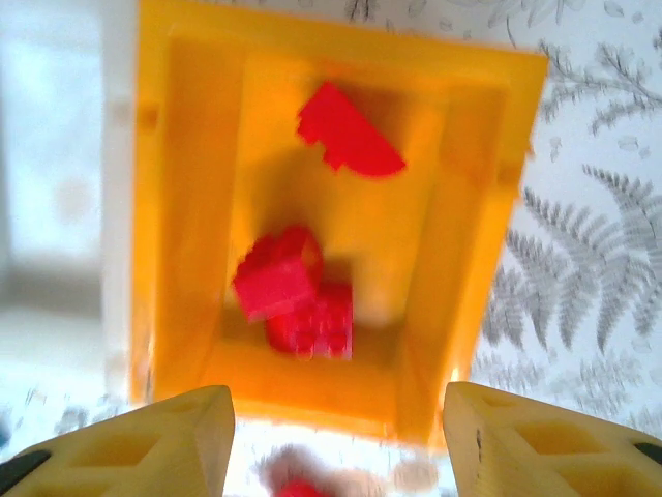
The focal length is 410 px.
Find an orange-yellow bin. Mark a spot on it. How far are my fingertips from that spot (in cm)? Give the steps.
Where the fingertips would meet: at (339, 402), depth ≈ 9.3 cm
Orange-yellow bin: at (460, 208), depth ≈ 14.7 cm
Forward = object depth - fingertip depth = 14.7 - 9.3 = 5.4 cm
Right of the fingertips ≈ 4.5 cm
Down from the fingertips ≈ -5.0 cm
Straight-line distance = sqrt(forward^2 + right^2 + down^2) = sqrt(5.4^2 + 4.5^2 + (-5.0)^2) = 8.6 cm
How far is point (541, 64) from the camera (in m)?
0.11
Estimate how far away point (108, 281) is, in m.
0.22
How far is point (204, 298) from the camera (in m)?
0.19
